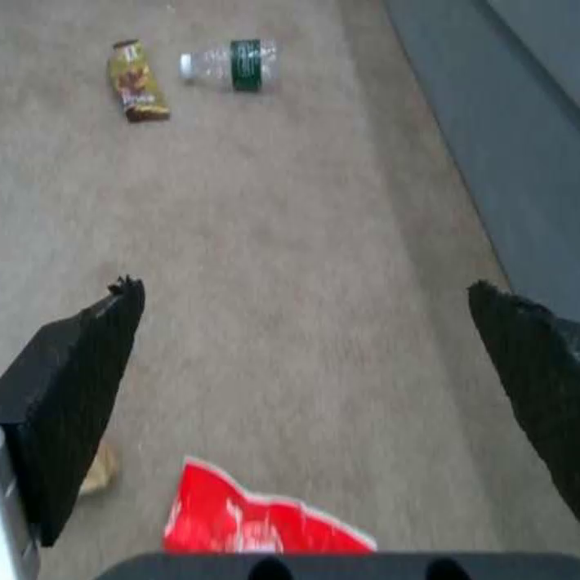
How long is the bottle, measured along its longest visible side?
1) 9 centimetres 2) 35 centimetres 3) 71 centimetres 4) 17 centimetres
4

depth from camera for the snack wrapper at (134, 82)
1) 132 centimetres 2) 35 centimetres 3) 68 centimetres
3

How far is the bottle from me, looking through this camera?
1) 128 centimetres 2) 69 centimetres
2

